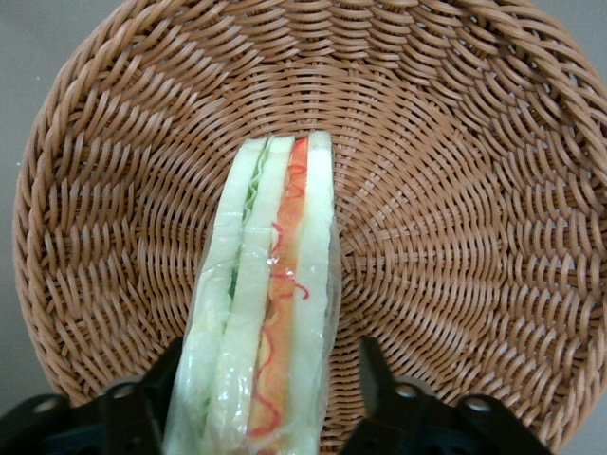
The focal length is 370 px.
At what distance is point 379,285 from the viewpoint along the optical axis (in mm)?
213

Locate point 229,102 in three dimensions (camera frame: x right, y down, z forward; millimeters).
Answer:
(-42, -71, 201)

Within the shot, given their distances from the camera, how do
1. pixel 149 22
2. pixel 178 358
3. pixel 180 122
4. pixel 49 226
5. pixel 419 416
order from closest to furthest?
pixel 419 416
pixel 178 358
pixel 149 22
pixel 49 226
pixel 180 122

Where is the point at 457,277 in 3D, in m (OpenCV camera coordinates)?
(0.086, 0.025, 0.208)

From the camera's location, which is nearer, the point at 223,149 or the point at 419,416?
the point at 419,416

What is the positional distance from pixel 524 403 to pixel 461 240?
0.289 feet

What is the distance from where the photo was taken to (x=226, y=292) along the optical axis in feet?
0.45

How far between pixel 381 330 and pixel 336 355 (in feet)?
0.10

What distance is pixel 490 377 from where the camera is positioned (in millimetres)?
204

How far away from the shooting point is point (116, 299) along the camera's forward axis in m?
0.21

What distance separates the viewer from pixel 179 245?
0.22m

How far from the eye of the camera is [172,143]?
208 mm

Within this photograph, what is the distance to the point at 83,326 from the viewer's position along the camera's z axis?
19.7 centimetres

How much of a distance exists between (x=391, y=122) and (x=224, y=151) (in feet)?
0.30

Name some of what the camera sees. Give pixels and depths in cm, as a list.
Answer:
- basket (455, 171): 19.9 cm
- sandwich (266, 302): 13.2 cm

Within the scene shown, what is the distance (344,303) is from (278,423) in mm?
108

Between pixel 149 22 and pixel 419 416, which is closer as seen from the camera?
pixel 419 416

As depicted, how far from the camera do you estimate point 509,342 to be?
0.666ft
